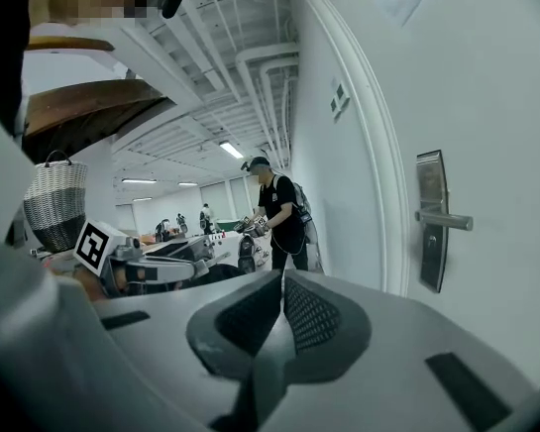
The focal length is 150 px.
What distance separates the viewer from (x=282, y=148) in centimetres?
339.9

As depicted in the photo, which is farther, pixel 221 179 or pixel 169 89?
pixel 221 179

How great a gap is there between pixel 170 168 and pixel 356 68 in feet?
14.25

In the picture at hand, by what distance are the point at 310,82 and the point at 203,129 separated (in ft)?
7.81

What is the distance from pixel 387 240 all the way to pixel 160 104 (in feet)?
8.33

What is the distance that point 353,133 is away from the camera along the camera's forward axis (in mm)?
517

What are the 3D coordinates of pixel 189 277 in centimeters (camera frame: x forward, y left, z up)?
(21.4, 12.3, -9.6)

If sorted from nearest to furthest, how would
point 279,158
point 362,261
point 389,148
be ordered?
1. point 389,148
2. point 362,261
3. point 279,158

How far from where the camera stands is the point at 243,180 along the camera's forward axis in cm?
412.4

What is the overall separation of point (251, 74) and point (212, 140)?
1.97 meters

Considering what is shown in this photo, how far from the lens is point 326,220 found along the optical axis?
4.797 feet

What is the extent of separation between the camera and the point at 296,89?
1.34 metres

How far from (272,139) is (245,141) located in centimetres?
65.3

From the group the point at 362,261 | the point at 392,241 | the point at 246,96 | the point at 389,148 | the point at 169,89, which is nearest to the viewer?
the point at 389,148

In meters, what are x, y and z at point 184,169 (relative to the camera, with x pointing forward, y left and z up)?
(3.690, 2.321, 1.191)

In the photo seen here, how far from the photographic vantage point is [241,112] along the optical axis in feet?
6.89

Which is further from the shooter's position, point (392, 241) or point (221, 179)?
point (221, 179)

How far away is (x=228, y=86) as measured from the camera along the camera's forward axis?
130.5 centimetres

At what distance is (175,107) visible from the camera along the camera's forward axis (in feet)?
4.66

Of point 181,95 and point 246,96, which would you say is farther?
point 246,96

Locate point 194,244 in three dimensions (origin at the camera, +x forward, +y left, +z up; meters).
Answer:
(1.257, 0.657, -0.253)

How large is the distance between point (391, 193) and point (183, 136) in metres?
3.29

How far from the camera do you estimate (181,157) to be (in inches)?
123.32
